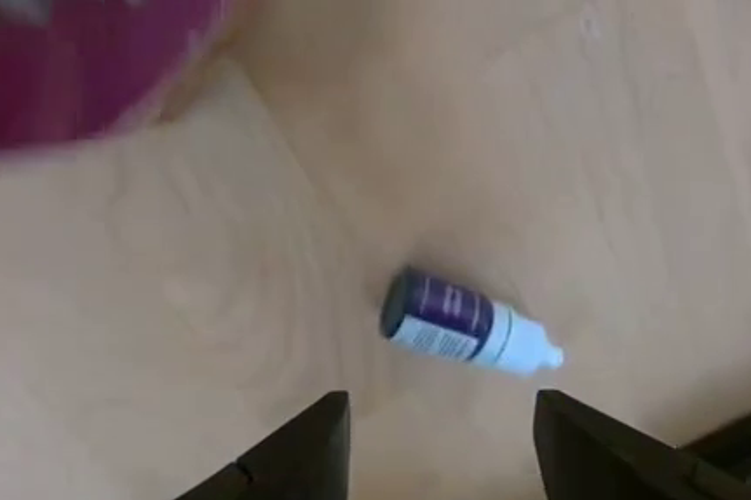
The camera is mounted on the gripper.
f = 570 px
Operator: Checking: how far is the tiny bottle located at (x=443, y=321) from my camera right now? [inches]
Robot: 5.6 inches
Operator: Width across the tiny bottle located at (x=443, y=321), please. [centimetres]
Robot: 1.7 centimetres
